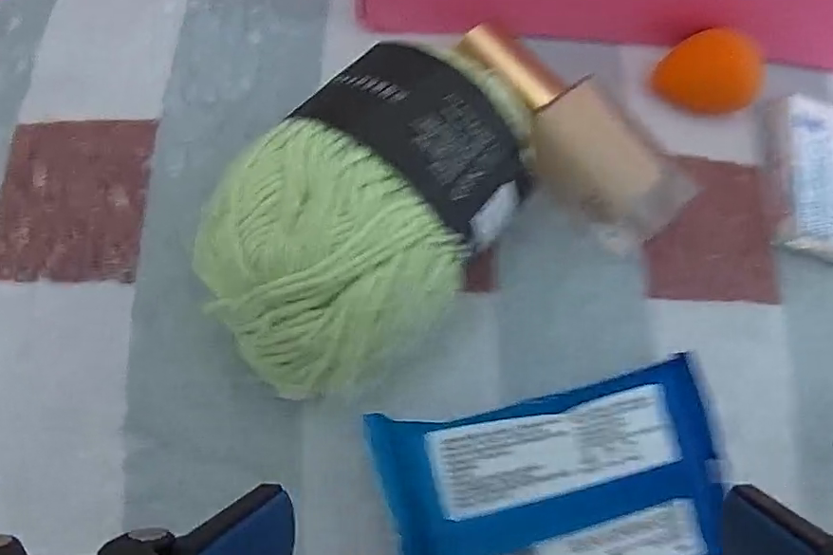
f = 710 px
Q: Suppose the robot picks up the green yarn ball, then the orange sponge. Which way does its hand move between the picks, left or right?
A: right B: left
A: A
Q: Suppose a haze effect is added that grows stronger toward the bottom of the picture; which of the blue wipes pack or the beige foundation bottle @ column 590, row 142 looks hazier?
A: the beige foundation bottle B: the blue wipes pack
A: B
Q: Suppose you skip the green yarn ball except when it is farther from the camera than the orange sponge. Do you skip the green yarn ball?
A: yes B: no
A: A
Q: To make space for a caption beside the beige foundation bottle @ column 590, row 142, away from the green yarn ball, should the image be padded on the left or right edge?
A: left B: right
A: B
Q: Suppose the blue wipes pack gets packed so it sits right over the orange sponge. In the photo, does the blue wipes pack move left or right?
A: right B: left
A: A
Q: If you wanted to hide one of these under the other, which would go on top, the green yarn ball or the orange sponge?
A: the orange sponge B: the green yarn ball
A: B
